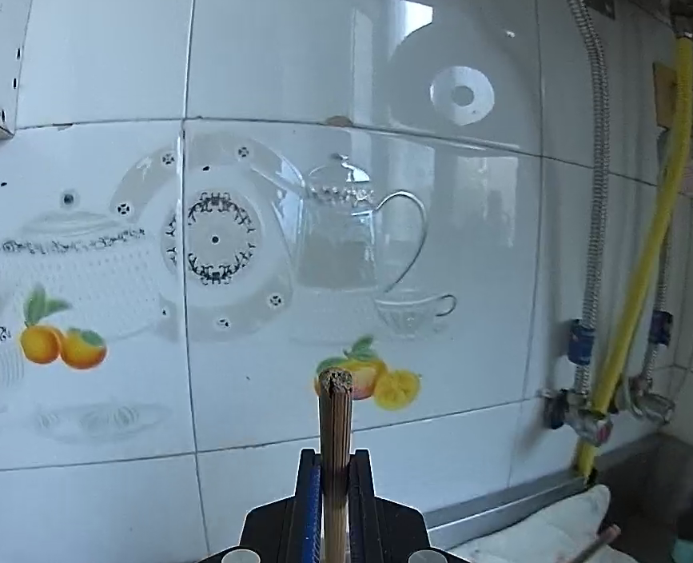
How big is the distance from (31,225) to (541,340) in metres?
0.48

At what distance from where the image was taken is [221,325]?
35.4 centimetres

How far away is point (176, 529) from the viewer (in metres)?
0.36

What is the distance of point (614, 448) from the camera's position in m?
0.57

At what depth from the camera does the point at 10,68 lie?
0.807 feet

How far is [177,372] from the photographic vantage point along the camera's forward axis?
34.5 centimetres

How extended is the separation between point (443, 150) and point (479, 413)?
0.26m

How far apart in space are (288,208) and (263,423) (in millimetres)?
169

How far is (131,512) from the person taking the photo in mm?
341

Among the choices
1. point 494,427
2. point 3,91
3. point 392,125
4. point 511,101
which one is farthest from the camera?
point 494,427

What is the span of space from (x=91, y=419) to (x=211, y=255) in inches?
6.02

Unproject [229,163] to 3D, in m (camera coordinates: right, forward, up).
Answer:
(-0.083, 0.342, 0.086)

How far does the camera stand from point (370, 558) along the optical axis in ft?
0.25

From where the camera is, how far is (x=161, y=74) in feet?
1.02

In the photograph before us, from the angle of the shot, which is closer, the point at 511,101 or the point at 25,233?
the point at 25,233

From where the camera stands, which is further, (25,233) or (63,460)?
(63,460)

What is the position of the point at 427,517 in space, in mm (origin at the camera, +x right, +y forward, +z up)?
(83, 454, -236)
